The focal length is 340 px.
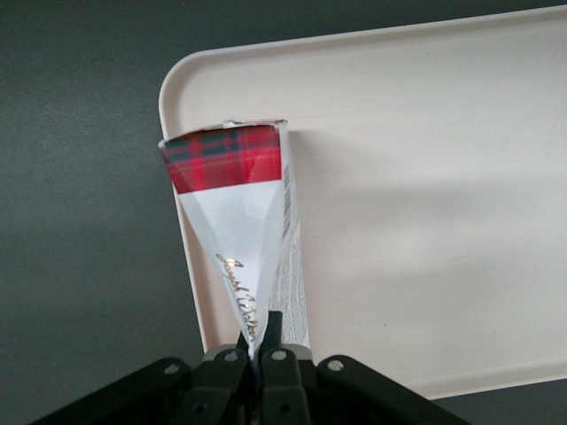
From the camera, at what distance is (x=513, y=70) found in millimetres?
234

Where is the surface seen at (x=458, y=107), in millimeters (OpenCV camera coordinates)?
(119, -76, 236)

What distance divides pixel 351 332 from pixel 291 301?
0.217 feet

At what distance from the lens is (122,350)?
25.3 cm

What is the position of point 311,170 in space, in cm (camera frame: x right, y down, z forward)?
(1.8, -3.2, 23.7)

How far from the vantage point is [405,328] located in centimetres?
25.7

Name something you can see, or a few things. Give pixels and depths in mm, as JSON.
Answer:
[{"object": "tray", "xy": [424, 204], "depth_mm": 245}, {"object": "red cookie box", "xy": [240, 220], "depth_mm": 123}]

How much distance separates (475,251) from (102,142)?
27.5 centimetres

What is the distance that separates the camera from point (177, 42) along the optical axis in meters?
0.22

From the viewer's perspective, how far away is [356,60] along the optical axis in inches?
9.02

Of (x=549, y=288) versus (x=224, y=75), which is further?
(x=549, y=288)

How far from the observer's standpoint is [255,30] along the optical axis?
22.5 centimetres

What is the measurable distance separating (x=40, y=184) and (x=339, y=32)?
227 mm

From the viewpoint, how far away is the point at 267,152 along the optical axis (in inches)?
4.80

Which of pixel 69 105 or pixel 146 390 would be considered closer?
pixel 146 390

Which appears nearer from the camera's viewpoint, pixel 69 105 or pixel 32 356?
pixel 69 105

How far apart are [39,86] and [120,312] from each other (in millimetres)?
163

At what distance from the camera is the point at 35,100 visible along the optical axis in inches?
8.85
